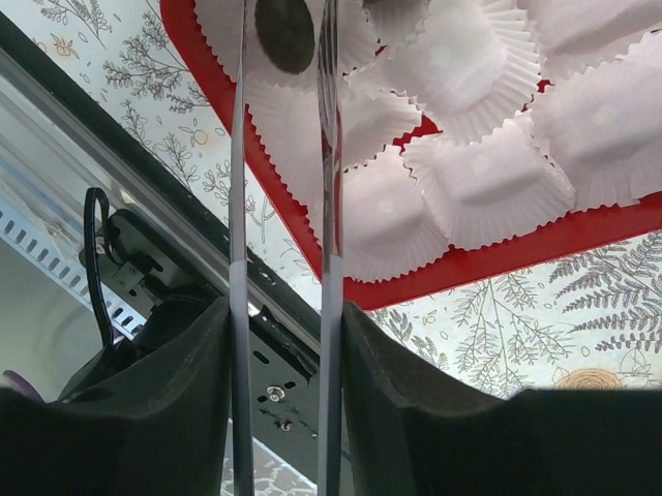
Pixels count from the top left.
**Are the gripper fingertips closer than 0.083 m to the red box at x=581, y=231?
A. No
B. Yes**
A

